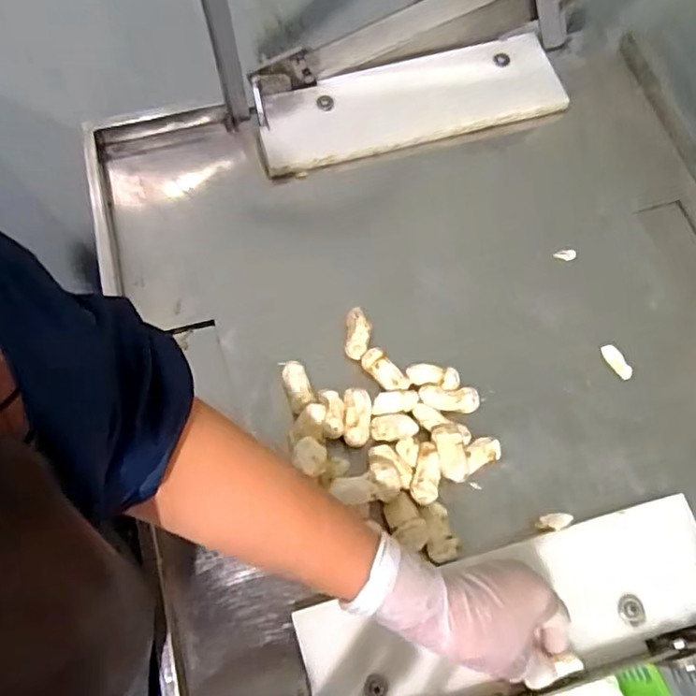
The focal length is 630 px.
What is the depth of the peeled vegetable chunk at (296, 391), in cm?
53.7
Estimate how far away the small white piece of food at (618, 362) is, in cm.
55.8
